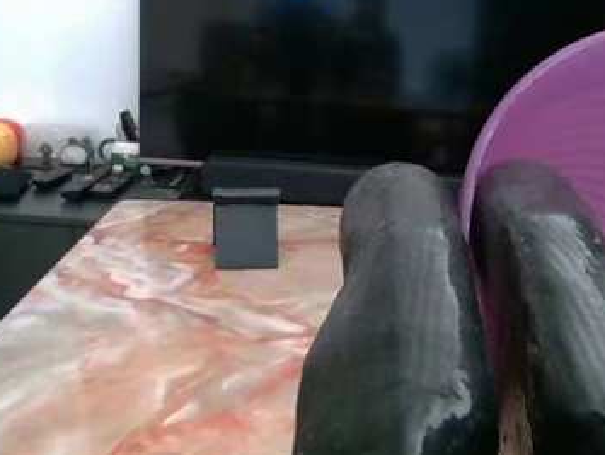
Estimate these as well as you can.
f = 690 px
distance camera to the surface at (265, 316)	24.3 inches
the surface at (217, 339) distance to camera	22.4 inches
the surface at (48, 161) camera depth	65.7 inches
depth to the surface at (275, 426)	18.1 inches
more distant of the surface at (247, 406) / the surface at (282, 326)	the surface at (282, 326)
Distance (the surface at (247, 406), the surface at (48, 161))	53.0 inches
the surface at (106, 414) camera distance	18.4 inches
